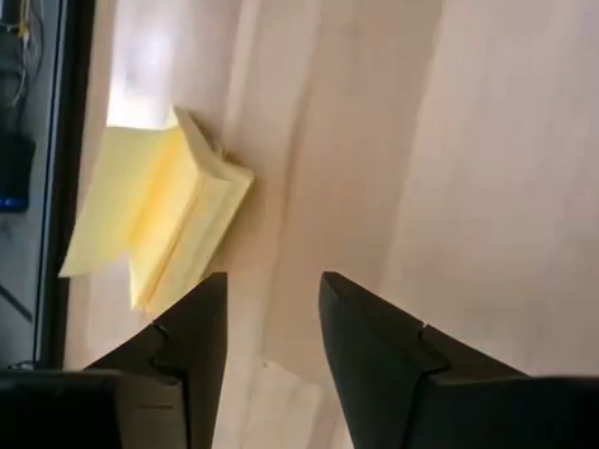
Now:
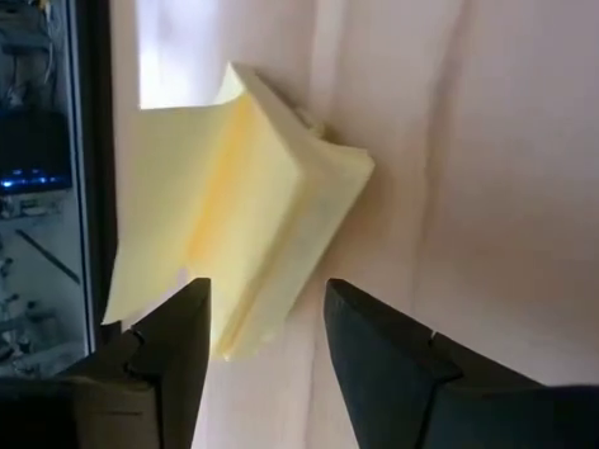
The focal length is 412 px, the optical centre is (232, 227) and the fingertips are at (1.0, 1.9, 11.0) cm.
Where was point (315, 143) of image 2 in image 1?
[215, 159]
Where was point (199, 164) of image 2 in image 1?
[145, 170]
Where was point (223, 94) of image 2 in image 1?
[167, 124]
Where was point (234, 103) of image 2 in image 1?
[169, 130]
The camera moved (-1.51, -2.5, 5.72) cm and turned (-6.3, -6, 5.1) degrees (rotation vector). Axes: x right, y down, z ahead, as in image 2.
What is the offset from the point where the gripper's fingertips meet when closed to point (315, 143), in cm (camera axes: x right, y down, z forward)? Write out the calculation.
Same point in image 1: (215, 159)
Lens distortion: small
Corrected for the turn = (215, 159) rotated by (6.3, 6, -5.1) degrees = (250, 111)
Shift in x = 250 - 315 = -65 px
Pixels from centre = 250 - 232 = 18 px
Depth = (focal length * move right - pixels from centre * move ahead) / shift = (412 * (-1.51) - 18 * 5.72) / (-65) = (-622.12 - 102.96) / (-65) = -725.08 / (-65) = 11.2 cm
Right of the camera = (x - centre x) * depth / focal length = (315 - 232) * 11.2 / 412 = 2.3 cm
Down from the camera = (y - centre y) * depth / focal length = (143 - 227) * 11.2 / 412 = -2.3 cm
From the fingertips = (right, down, depth) - fingertips = (2.3, -2.3, 11.2) - (1.0, 1.9, 11.0) = (1.3, -4.2, 0.2) cm
Would the fingertips close on that exact spot? no
